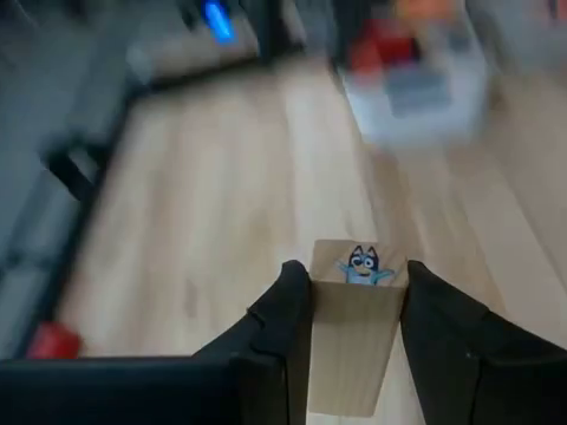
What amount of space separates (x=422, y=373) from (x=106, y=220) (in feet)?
1.47

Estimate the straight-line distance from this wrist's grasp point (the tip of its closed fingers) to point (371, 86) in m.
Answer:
0.28

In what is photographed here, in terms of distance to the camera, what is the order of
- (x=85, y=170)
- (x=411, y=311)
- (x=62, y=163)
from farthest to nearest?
(x=62, y=163) > (x=85, y=170) > (x=411, y=311)

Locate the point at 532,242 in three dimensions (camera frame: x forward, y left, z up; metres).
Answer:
(0.279, -0.193, -0.023)

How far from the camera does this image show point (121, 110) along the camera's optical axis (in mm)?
589

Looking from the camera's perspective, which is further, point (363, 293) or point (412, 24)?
point (412, 24)

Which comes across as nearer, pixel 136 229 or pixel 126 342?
pixel 126 342

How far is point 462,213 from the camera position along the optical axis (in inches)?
12.44

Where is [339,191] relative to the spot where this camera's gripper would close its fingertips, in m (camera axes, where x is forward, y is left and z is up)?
(0.268, -0.036, 0.041)

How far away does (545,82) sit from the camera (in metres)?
0.38

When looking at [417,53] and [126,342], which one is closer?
[126,342]

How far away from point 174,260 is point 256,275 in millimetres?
95

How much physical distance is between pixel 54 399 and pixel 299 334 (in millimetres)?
41

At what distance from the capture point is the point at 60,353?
0.34 metres

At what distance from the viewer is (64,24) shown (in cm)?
376.7

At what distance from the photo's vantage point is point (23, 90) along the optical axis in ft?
10.37

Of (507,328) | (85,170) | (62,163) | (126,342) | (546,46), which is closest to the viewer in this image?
(507,328)

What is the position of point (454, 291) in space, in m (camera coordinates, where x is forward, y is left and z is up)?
(0.081, -0.038, -0.017)

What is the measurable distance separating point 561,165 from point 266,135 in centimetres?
31.2

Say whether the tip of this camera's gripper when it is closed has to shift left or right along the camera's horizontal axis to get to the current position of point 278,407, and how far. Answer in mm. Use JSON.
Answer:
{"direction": "left", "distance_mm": 21}

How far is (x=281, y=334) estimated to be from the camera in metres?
0.07

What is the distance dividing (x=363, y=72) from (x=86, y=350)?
0.37m

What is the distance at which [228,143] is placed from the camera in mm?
484

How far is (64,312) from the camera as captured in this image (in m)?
0.39

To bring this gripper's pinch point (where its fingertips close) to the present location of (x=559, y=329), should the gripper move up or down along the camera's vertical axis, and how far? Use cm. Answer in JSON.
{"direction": "down", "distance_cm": 5.9}

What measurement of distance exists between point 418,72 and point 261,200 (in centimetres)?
19.6

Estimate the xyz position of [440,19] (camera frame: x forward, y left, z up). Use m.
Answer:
(0.393, -0.167, 0.206)
